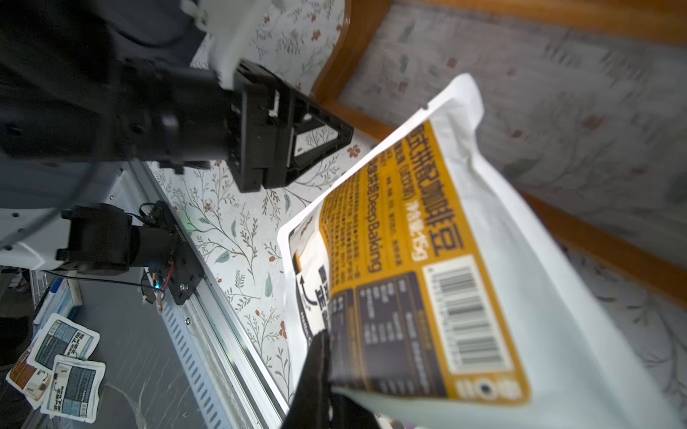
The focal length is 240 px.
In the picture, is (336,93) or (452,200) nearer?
(452,200)

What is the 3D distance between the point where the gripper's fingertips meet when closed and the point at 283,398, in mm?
261

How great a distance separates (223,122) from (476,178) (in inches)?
5.70

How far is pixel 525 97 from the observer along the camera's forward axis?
0.752 ft

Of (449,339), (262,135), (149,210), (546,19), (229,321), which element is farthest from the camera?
(149,210)

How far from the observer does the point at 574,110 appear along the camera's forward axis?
0.692ft

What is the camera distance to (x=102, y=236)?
320 millimetres

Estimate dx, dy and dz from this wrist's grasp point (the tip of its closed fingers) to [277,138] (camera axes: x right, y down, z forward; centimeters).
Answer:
(-3.8, -9.6, 6.7)

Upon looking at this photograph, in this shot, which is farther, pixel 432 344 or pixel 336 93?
pixel 336 93

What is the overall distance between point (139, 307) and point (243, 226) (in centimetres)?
28.5

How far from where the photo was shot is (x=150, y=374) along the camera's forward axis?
1.333 ft

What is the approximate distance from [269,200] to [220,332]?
196 millimetres

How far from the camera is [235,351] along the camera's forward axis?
13.24 inches

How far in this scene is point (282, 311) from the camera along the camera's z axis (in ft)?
1.02

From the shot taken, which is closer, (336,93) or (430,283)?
(430,283)

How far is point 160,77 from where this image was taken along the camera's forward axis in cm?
13.6

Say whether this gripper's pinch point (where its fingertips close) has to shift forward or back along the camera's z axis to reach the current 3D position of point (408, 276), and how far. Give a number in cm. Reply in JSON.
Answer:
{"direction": "back", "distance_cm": 2.5}

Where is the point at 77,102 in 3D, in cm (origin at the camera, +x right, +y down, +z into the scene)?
(-11.8, -4.6, 11.0)

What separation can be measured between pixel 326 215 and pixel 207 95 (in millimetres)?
102

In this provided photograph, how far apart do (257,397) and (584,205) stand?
395mm

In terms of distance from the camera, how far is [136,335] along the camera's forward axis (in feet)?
1.46

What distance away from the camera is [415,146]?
0.10 meters

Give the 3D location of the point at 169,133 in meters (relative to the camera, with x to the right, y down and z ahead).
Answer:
(-0.095, -0.042, 0.139)

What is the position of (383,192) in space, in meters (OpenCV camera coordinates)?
(0.020, -0.007, 0.096)

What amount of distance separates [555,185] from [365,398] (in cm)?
24.4

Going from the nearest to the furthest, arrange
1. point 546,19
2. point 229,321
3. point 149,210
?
point 546,19, point 229,321, point 149,210

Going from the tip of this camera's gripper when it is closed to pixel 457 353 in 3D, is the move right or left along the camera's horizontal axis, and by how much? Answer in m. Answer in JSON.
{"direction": "right", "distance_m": 0.028}
